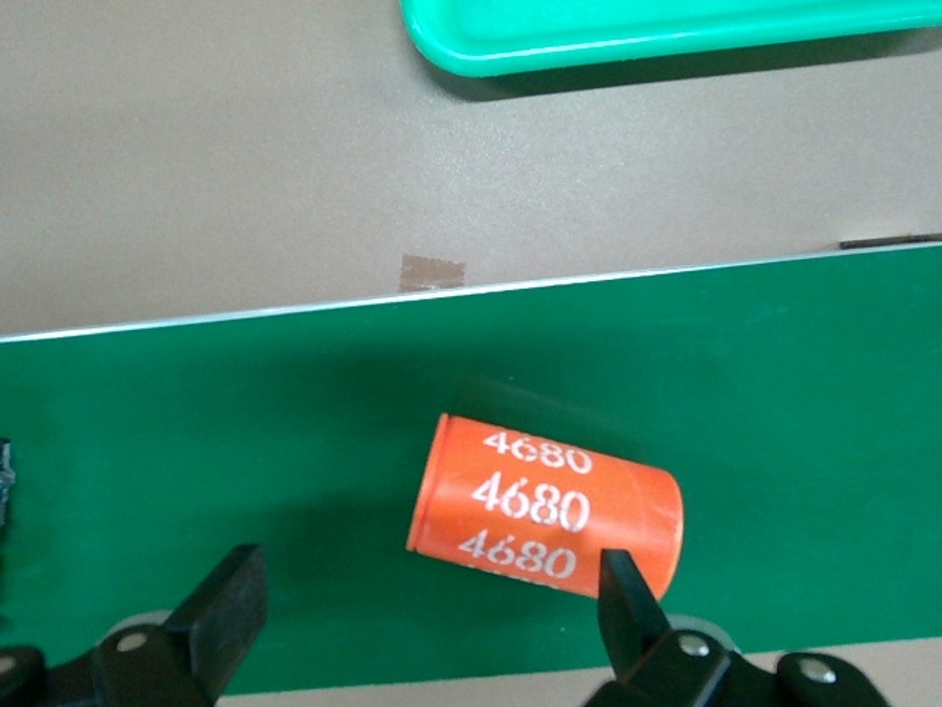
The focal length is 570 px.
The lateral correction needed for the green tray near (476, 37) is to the right.
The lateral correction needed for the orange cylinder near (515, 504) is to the right.
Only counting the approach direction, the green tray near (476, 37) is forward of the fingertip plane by 10.1 cm.
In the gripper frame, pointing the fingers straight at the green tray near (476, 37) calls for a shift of 1.2 cm right and 18.6 cm up.
